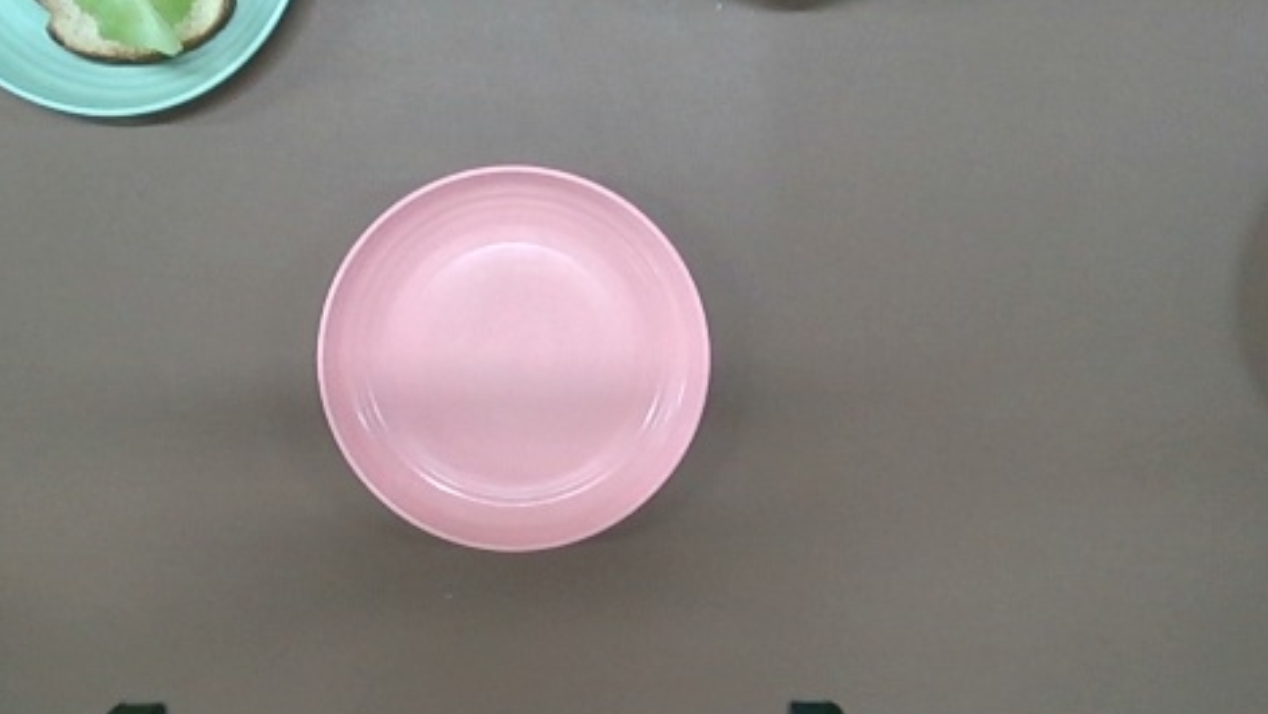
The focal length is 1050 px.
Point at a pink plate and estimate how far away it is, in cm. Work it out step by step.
Location: (515, 357)
Edge pixels: (376, 221), (650, 495)
Apparent span = √((650 − 376)² + (495 − 221)²) = 387 px
Real span ≈ 19.8 cm
Depth = focal length × real span / apparent span = 1050 × 19.8 / 387 = 53.7 cm
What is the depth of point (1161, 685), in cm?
58.6
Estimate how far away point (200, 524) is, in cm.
56.7
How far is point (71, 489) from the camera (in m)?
0.563
